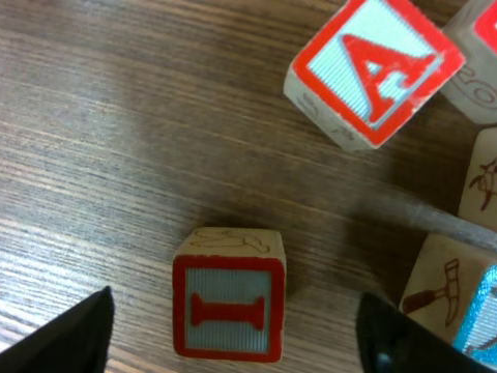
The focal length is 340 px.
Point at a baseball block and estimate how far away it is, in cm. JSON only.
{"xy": [230, 262], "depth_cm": 8.4}
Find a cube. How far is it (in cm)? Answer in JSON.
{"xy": [379, 58], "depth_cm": 7.8}
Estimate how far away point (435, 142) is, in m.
0.107
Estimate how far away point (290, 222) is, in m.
0.114
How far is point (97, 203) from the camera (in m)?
0.119
